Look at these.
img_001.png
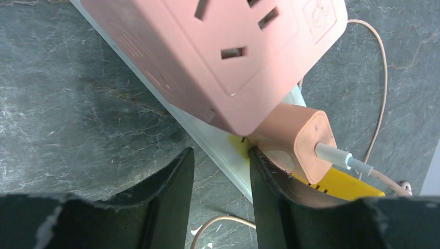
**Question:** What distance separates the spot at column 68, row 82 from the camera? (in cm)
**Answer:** 11.2 cm.

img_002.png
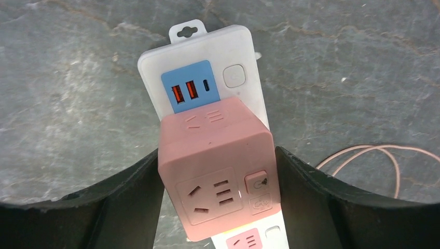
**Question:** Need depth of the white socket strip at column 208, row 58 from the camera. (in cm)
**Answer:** 15.0 cm.

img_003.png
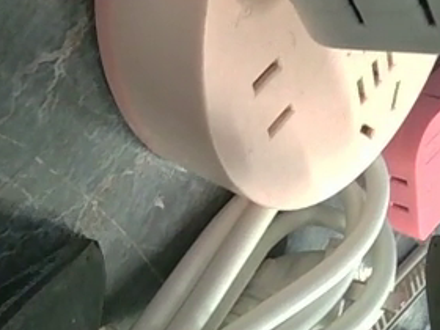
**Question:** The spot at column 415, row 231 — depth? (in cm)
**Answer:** 25.9 cm.

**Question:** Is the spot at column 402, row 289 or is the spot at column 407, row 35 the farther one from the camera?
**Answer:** The spot at column 402, row 289.

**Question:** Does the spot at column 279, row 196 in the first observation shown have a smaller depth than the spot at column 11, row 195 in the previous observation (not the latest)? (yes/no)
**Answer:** Yes.

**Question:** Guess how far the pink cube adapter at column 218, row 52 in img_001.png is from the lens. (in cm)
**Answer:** 5.9 cm.

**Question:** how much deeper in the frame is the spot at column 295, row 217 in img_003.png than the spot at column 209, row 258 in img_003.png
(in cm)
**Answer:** 2.9 cm.

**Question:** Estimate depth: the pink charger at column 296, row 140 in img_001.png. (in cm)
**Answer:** 10.3 cm.

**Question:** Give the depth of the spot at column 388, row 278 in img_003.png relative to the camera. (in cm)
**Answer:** 19.2 cm.

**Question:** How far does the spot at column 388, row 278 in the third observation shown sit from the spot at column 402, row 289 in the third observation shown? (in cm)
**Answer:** 12.5 cm.

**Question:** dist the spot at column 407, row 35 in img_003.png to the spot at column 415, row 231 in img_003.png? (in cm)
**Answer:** 17.5 cm.

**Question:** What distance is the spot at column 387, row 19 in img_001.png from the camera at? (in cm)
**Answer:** 25.6 cm.

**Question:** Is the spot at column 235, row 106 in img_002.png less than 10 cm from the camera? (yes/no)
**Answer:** No.

